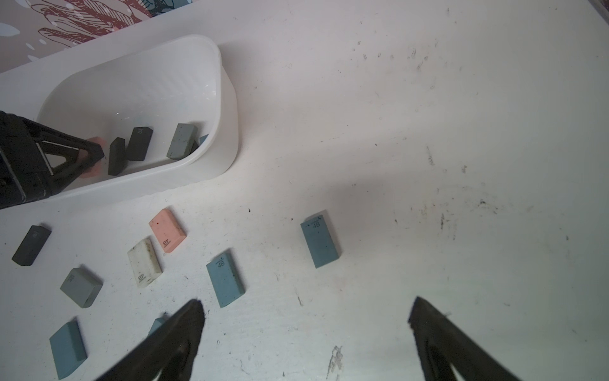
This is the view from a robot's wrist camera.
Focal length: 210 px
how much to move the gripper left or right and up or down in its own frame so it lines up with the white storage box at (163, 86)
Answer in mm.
left 204 mm and up 73 mm
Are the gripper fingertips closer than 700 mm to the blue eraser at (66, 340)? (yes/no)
yes
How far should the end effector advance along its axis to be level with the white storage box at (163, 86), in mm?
265 mm
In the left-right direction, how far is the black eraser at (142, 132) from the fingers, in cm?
left 22.9 cm
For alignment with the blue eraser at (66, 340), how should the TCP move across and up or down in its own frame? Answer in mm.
left 262 mm and down 155 mm
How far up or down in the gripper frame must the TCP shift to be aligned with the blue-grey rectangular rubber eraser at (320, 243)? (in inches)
down 2.1 in
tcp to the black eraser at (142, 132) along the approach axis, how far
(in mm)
233 mm
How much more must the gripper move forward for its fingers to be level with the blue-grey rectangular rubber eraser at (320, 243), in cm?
10.5 cm
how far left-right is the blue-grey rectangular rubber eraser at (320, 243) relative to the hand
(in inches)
right 0.5 in
